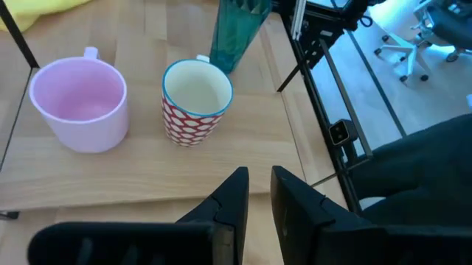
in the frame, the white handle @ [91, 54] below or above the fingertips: Above
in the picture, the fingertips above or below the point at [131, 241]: Above
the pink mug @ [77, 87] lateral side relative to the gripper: Left
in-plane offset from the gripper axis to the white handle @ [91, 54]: 18.4 cm left, then 5.0 cm up
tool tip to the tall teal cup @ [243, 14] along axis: 36.1 cm
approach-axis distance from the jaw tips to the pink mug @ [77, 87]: 19.2 cm
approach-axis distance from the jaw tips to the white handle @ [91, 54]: 19.7 cm
